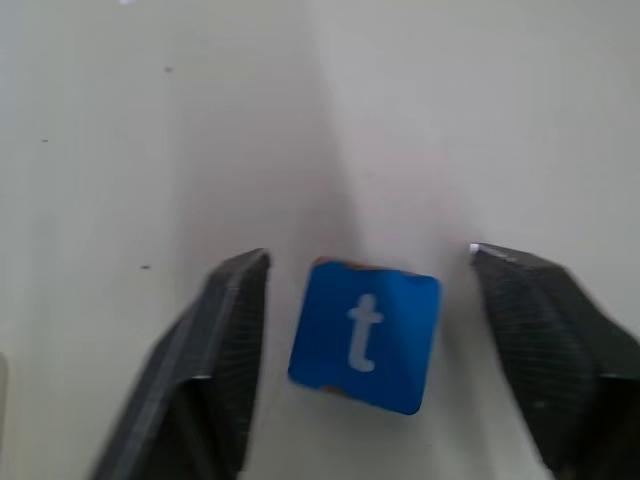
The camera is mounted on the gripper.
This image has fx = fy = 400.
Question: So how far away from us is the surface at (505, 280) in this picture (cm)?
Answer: The depth is 8.4 centimetres.

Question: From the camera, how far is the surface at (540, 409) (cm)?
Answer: 7.0 centimetres, roughly.

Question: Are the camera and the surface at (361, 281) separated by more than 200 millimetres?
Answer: No.

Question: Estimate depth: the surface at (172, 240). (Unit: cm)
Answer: Roughly 11.8 centimetres.

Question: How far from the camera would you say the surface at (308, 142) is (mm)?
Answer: Somewhere near 121 millimetres.

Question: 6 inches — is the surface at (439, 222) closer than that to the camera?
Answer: Yes.

